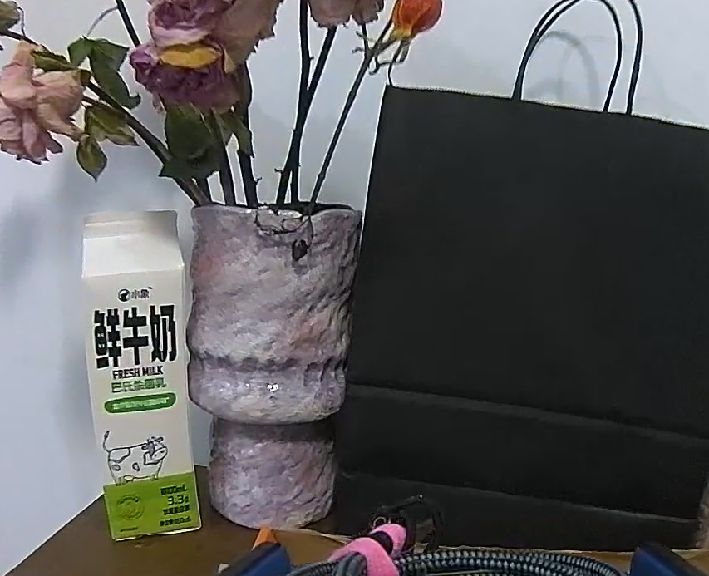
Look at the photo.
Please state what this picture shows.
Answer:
The picture shows a milk carton, a textured vase of wilted-looking flowers and a black paper bag standing side by side on a brown surface against a pale wall.
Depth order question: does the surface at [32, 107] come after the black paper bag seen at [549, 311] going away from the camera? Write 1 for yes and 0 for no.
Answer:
0
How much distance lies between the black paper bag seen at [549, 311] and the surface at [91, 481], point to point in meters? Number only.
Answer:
0.532
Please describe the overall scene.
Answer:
A white and green milk carton stands to the left of a rough, mottled pinkish-grey vase holding drooping pink and purple flowers, with a large black paper bag to the right. They rest on a brown surface in front of a pale wall. A coiled, braided cable with a pink strap appears at the bottom edge, between two dark blue tips that are probably parts of the gripper.
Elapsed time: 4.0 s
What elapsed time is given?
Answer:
The elapsed time given is 4.0 s.
